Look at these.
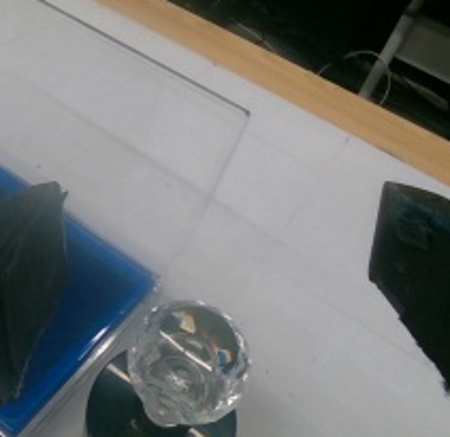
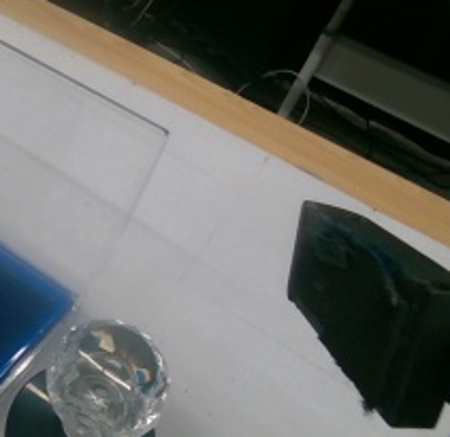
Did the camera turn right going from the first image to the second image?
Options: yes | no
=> yes
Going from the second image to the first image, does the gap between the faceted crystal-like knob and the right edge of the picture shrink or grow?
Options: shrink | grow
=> shrink
